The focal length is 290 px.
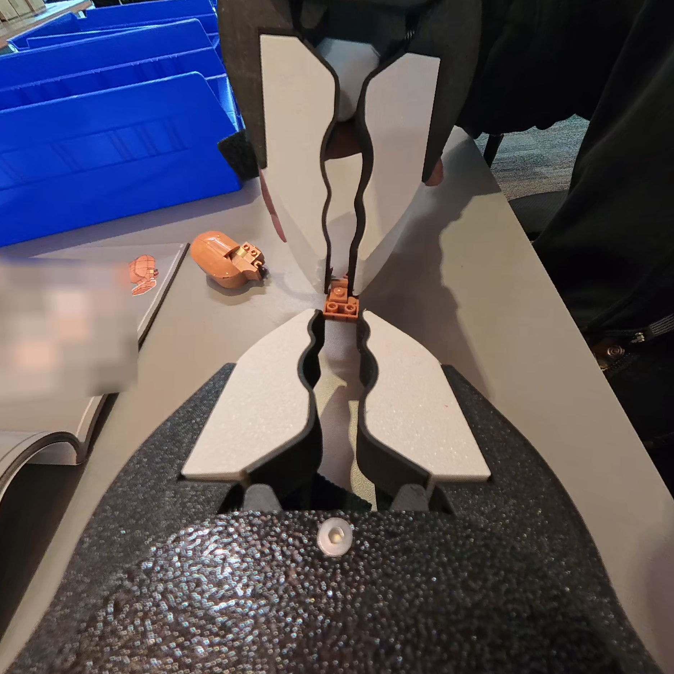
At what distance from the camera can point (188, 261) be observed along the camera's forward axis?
264 mm

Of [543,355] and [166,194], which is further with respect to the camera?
[166,194]

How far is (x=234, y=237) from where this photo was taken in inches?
10.95

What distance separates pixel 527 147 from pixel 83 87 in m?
2.05

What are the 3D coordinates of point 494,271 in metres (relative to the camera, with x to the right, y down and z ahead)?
(0.122, -0.050, 0.223)

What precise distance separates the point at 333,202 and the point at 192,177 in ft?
0.48

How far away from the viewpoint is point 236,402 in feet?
0.26

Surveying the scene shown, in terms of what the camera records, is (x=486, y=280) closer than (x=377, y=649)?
No

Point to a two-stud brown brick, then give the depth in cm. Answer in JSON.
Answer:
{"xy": [341, 307], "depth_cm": 13.5}

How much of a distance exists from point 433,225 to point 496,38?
0.13m

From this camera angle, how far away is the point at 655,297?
0.16m

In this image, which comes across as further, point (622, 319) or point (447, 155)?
point (447, 155)

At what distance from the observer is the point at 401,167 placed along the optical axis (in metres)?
0.12

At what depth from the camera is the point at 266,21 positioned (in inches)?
3.98

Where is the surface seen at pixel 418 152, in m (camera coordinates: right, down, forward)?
(0.033, -0.074, 0.117)

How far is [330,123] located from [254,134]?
0.03m

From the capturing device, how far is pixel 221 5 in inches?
3.89

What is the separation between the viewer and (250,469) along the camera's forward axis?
63 millimetres
